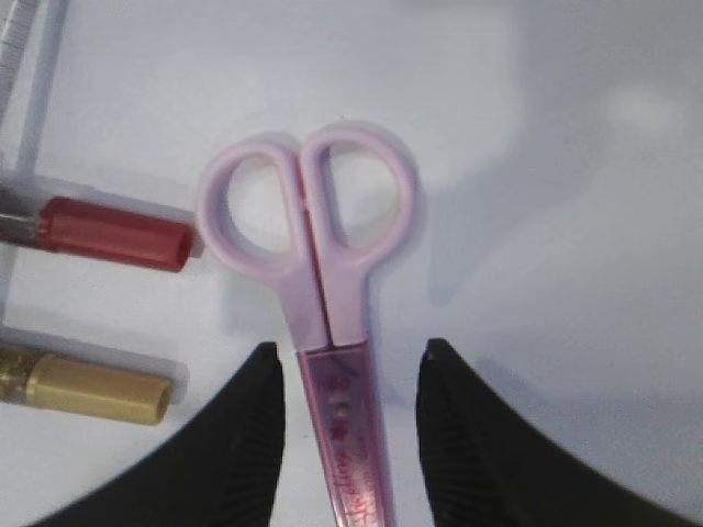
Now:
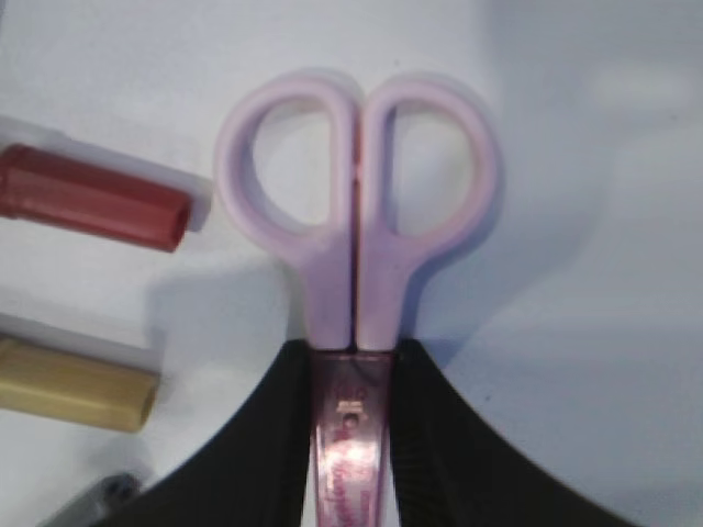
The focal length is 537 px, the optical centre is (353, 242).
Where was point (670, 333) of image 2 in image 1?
[590, 316]
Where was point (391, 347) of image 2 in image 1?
[360, 340]
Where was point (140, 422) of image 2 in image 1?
[156, 417]
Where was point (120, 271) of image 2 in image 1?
[138, 293]
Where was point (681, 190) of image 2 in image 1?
[577, 196]
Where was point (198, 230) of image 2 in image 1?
[198, 256]
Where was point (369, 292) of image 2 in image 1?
[334, 295]
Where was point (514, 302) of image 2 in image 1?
[456, 298]
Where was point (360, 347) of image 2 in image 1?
[336, 344]
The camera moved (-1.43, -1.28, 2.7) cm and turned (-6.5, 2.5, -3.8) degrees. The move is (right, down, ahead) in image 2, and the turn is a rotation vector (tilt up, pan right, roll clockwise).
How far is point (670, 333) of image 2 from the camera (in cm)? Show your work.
Match in image 1: (590, 316)
Lens distortion: small
Without the rotation = (590, 316) rotated by (6.5, -2.5, 3.8) degrees = (557, 268)
Parallax in x = 557 − 670 = -113 px
Pixels from centre = 557 − 353 = 204 px
Depth = (focal length × move right − pixels from centre × move ahead) ÷ parallax = (537 × (-1.43) − 204 × 2.7) ÷ (-113) = (-767.91 − 550.8) ÷ (-113) = -1318.71 ÷ (-113) = 11.7 cm
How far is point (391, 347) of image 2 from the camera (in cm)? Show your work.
Match in image 1: (360, 340)
Lens distortion: small
Without the rotation = (360, 340) rotated by (6.5, -2.5, 3.8) degrees = (332, 278)
Parallax in y = 278 − 347 = -69 px
Pixels from centre = 278 − 242 = 36 px
Depth = (focal length × move down − pixels from centre × move ahead) ÷ parallax = (537 × (-1.28) − 36 × 2.7) ÷ (-69) = (-687.36 − 97.2) ÷ (-69) = -784.56 ÷ (-69) = 11.4 cm
